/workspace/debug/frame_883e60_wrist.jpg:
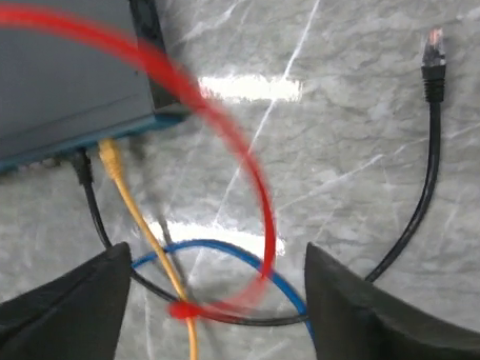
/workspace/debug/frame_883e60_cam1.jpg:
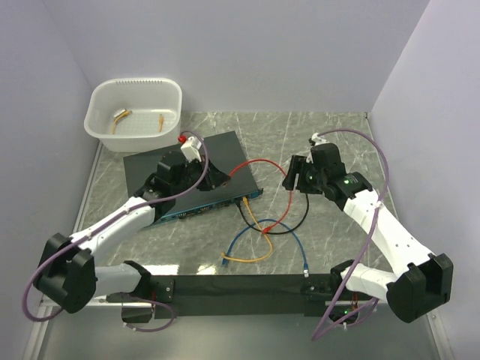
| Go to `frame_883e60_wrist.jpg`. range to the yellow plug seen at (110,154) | 12.3 in |
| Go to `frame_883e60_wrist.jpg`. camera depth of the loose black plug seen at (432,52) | 9.8 in |
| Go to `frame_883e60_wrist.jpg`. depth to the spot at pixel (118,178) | 12.5 in |
